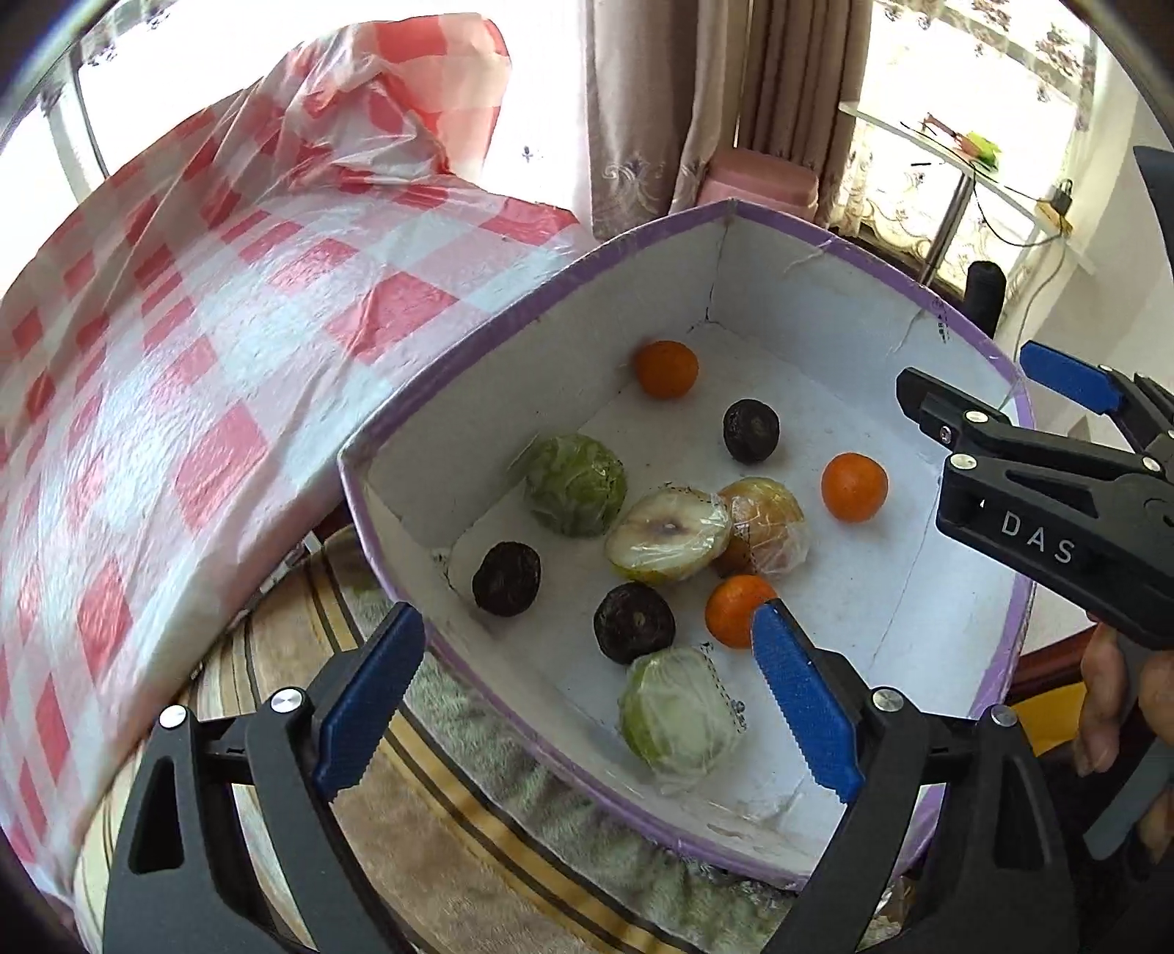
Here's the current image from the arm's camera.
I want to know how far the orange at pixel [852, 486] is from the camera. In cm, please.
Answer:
23.6
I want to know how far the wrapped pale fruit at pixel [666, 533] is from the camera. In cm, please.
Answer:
22.4
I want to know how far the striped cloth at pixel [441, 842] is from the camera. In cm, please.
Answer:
9.0
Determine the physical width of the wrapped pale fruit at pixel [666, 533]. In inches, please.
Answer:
2.6
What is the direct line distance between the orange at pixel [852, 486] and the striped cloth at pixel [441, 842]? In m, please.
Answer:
0.263
